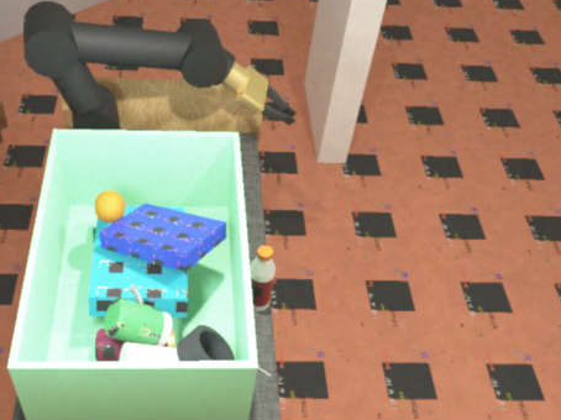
closest between the jar at (137,323) and pixel (114,178):
The jar at (137,323).
the bottle at (262,278) distance from viewpoint:
137 cm.
the box at (163,236) camera depth:
131 cm.
pixel (205,168) observed depth:
156 cm.
depth to pixel (120,114):
178 cm.
depth of pixel (58,327):
135 cm.
direct distance the bottle at (262,278)–the jar at (137,323):
29 cm.
extra camera distance pixel (234,292) compared to pixel (189,418):
23 cm.
